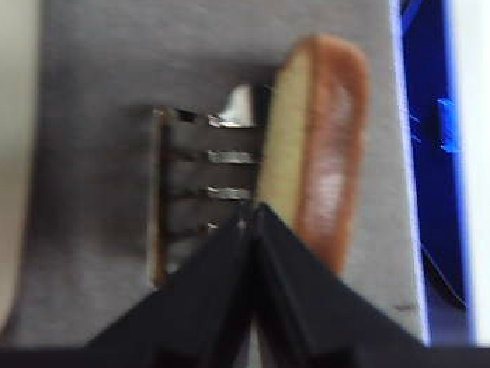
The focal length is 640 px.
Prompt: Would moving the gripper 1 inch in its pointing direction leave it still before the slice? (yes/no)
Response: Yes.

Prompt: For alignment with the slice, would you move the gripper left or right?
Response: right

